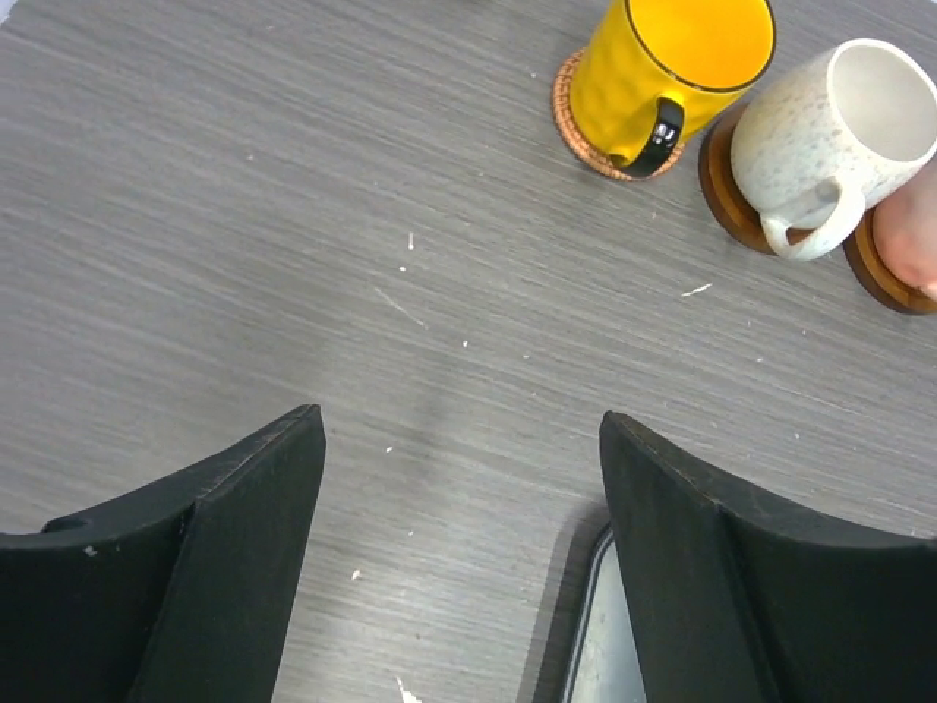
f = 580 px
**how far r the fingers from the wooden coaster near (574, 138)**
Approx. 0.27 m.

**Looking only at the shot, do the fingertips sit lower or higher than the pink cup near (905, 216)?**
Lower.

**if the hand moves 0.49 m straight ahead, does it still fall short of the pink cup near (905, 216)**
No.

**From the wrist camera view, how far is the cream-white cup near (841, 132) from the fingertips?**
Approx. 0.28 m.

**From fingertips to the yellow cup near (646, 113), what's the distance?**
Approx. 0.23 m.

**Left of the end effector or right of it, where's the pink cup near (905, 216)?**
Right.

